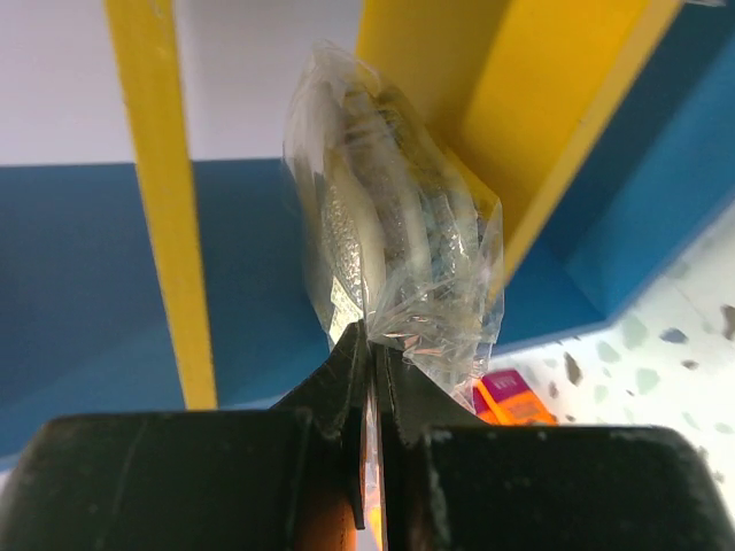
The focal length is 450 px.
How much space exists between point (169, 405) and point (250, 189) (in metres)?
0.167

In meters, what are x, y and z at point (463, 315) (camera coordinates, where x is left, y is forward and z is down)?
(-0.026, 0.137, 0.010)

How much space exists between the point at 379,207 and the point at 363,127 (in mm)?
32

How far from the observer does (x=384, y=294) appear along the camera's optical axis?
12.6 cm

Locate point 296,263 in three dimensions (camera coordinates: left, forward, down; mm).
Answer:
(49, 280, -12)

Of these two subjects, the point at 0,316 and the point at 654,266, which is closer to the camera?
the point at 0,316

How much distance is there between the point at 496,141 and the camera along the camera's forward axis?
0.607 feet

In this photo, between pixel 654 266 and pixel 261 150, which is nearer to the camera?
pixel 654 266

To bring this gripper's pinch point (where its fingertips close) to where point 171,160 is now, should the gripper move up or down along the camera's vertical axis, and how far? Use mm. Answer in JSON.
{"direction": "up", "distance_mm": 47}

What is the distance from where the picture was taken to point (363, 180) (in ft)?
0.451

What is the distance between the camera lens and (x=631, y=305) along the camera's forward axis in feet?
0.974

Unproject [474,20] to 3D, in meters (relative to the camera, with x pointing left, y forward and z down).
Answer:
(-0.040, 0.184, -0.108)

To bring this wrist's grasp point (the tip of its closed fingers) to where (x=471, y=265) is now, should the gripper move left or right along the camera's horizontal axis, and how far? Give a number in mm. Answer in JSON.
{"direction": "right", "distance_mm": 30}

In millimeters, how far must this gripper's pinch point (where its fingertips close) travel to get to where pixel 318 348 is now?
99

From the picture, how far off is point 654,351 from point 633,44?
22.2cm

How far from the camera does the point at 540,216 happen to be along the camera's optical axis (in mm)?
178

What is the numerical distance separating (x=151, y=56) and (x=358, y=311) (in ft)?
0.273

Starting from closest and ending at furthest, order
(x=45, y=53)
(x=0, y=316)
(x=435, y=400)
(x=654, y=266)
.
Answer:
(x=435, y=400)
(x=0, y=316)
(x=654, y=266)
(x=45, y=53)

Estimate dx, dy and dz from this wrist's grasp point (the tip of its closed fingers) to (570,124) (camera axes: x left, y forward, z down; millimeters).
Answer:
(-66, 0, -71)

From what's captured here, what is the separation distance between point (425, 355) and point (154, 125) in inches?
3.62

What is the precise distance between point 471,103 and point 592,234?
0.516ft

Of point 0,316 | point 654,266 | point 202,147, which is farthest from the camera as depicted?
point 202,147

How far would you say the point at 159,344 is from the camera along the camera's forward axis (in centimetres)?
22.3

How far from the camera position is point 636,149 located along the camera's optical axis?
267 millimetres

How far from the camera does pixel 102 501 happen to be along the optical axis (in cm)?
3.0

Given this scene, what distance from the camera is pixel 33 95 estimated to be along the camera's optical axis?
0.337 m

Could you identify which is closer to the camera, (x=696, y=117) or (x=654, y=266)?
(x=696, y=117)
